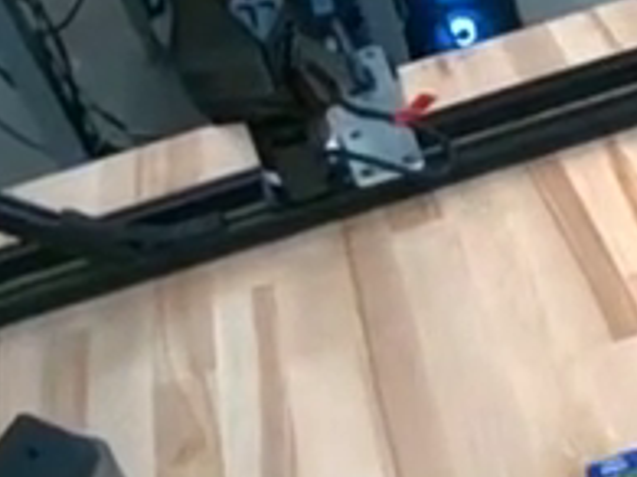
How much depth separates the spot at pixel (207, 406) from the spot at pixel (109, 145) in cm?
131.0 cm.
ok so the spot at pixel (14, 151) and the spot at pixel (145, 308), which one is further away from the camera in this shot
The spot at pixel (14, 151).
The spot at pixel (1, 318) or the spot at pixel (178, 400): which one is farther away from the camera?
The spot at pixel (1, 318).
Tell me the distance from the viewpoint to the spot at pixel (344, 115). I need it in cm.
80.1 cm.
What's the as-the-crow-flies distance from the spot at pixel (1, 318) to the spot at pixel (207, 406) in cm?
20.8 cm.
